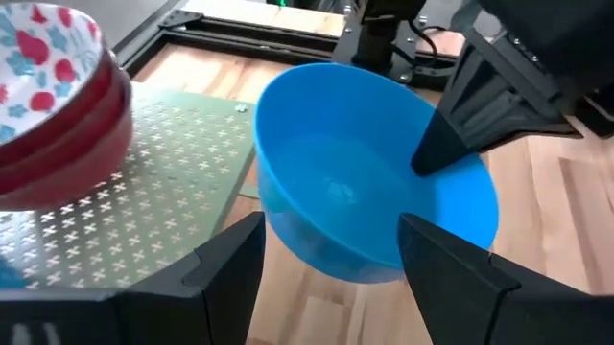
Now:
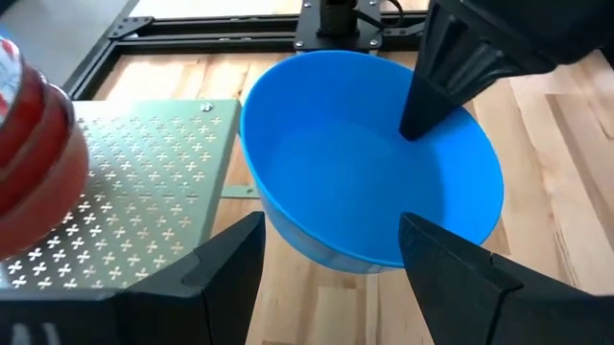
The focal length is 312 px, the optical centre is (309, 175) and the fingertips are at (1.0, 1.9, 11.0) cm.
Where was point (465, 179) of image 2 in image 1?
[463, 220]
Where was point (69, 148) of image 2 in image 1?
[121, 123]
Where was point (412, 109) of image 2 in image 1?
[426, 143]
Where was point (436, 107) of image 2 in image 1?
[450, 145]
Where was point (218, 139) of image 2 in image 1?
[247, 139]
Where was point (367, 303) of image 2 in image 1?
[352, 320]
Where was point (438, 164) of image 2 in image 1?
[439, 202]
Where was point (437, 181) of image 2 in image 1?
[438, 218]
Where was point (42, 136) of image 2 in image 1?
[103, 109]
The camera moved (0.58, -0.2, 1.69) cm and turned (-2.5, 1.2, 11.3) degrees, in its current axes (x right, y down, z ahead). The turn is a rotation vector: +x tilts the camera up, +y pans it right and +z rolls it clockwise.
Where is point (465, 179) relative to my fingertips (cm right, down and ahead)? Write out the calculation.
In image 1: (463, 220)
Lens distortion: small
With the camera's turn undone = (463, 220) rotated by (2.5, -1.2, -11.3) degrees = (459, 176)
Shift in x = 459 - 465 = -6 px, too small to triangulate
Estimated depth ≈ 14.6 cm
Right of the camera = (x - centre x) * depth / focal length = (465 - 309) * 14.6 / 312 = 7.3 cm
Down from the camera = (y - centre y) * depth / focal length = (179 - 175) * 14.6 / 312 = 0.2 cm
Offset = (right, down, depth) - fingertips = (7.3, 0.2, 14.6) - (1.0, 1.9, 11.0) = (6.3, -1.7, 3.6) cm
Between the fingers? no
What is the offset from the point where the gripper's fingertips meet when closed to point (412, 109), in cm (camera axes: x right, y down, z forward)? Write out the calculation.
In image 1: (426, 143)
Lens distortion: small
With the camera's turn undone = (426, 143) rotated by (2.5, -1.2, -11.3) degrees = (410, 108)
Shift in x = 410 - 412 = -2 px, too small to triangulate
Estimated depth ≈ 15.9 cm
Right of the camera = (x - centre x) * depth / focal length = (412 - 309) * 15.9 / 312 = 5.2 cm
Down from the camera = (y - centre y) * depth / focal length = (109 - 175) * 15.9 / 312 = -3.4 cm
Offset = (right, down, depth) - fingertips = (5.2, -3.4, 15.9) - (1.0, 1.9, 11.0) = (4.2, -5.3, 4.9) cm
Between the fingers? no
